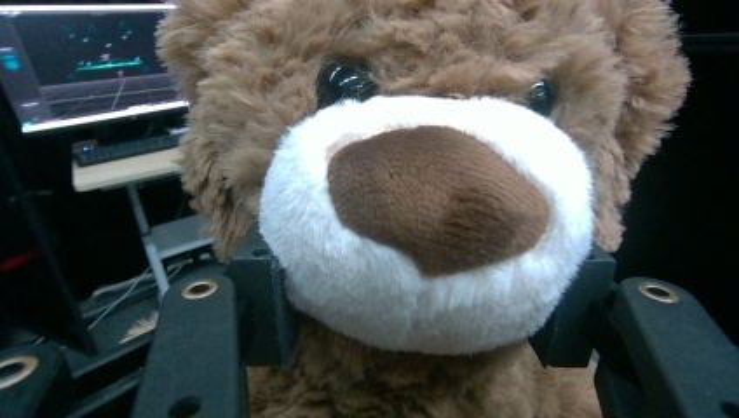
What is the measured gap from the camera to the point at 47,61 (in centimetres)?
113.4

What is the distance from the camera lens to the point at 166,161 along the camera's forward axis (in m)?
1.158

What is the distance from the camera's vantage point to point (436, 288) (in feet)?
0.214

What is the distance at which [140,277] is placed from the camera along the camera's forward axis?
1.808 meters

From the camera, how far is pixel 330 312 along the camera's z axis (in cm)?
7.3

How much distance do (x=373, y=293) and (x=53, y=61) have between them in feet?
4.976

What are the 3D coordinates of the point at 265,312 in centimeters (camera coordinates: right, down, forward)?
(-2.1, 2.1, 7.6)

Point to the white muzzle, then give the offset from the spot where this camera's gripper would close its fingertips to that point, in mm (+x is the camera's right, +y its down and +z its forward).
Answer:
[427,235], offset (0, 2, -48)

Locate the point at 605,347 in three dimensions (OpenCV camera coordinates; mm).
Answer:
(45, 26, 72)

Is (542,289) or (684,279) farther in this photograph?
(684,279)

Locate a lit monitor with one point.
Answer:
[86,60]

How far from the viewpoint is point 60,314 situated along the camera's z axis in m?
1.227

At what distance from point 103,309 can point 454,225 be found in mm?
2051

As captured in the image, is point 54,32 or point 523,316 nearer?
point 523,316

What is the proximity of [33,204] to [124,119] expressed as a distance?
400mm

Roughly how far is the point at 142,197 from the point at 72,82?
53.9 centimetres

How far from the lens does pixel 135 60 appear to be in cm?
126.9

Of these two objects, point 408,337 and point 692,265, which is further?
point 692,265

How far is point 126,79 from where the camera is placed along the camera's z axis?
1.272 meters
